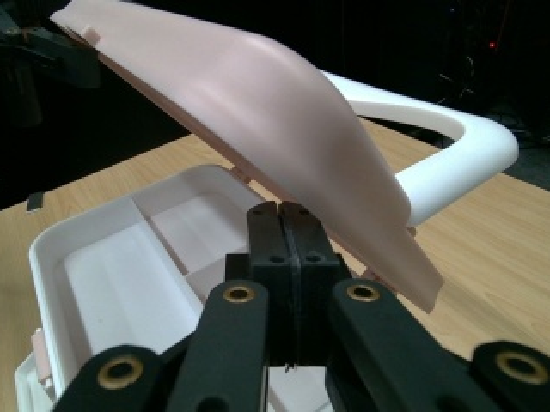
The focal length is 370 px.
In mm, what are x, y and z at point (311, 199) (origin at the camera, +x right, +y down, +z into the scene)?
(9, -2, 96)

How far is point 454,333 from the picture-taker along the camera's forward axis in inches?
12.60

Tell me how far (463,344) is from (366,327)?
0.989ft

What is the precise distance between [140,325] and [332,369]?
0.589ft

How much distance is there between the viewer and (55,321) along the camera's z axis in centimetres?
20.4

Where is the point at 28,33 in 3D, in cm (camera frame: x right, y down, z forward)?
(-13.9, -9.8, 20.0)

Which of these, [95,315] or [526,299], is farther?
[526,299]

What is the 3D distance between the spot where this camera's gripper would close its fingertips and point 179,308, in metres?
0.143

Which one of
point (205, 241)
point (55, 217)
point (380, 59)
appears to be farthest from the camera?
point (380, 59)

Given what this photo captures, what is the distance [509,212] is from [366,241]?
389mm

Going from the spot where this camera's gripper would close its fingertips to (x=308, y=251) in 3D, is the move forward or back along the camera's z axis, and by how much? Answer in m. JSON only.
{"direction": "back", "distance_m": 0.031}

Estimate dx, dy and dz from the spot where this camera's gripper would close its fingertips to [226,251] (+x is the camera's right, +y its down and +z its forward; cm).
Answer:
(-3.6, 2.6, 15.4)

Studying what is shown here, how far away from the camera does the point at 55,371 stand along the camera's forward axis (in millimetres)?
171

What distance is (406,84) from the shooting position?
1662mm

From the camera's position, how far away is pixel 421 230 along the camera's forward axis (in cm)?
41.7

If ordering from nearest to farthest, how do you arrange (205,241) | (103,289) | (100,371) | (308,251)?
(100,371), (308,251), (103,289), (205,241)

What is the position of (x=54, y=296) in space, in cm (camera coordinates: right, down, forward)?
(-14.2, 5.8, 22.9)

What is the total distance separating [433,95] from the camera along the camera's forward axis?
64.06 inches

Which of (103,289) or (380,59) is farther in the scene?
(380,59)

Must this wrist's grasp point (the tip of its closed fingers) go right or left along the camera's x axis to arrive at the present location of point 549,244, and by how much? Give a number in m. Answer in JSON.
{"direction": "right", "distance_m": 0.270}

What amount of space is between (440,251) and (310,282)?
0.355 m

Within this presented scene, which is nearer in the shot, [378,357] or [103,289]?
[378,357]

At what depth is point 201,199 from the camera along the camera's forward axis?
0.315 m

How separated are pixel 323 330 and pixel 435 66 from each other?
1710mm

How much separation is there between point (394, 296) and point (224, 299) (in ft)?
0.101

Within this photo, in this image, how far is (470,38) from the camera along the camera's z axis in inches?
67.68

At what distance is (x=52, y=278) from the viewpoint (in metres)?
0.249
